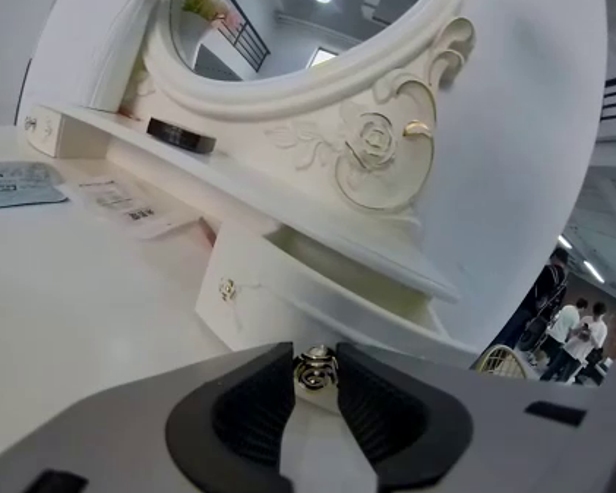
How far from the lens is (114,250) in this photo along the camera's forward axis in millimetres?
160

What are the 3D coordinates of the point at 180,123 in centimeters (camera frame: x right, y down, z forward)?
(-19.4, -18.5, 28.3)

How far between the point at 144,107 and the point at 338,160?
13.21 inches

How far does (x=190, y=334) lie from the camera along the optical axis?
0.134 metres

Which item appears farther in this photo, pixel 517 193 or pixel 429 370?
pixel 517 193

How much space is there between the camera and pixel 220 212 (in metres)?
0.298

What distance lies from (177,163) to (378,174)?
226 millimetres

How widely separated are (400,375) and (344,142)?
257 mm

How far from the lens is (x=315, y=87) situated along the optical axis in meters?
0.231

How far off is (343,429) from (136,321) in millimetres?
148

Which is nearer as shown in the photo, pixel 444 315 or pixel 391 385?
pixel 391 385

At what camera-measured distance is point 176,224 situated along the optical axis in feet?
0.783

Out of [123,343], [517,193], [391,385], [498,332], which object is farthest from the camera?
[498,332]

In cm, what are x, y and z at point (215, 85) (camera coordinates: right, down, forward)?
(-12.7, -21.9, 24.9)

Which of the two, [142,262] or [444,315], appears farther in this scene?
[444,315]

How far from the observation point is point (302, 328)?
111mm

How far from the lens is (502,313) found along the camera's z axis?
1.055 ft

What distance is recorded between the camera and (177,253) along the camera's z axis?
201 millimetres

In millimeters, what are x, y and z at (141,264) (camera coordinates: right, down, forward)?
(-144, 15, 165)

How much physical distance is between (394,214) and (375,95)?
15.3 centimetres

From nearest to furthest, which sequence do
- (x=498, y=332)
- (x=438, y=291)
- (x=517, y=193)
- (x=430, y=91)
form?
(x=438, y=291) < (x=430, y=91) < (x=517, y=193) < (x=498, y=332)

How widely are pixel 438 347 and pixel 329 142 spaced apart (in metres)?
0.247

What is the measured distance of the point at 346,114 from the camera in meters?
0.247
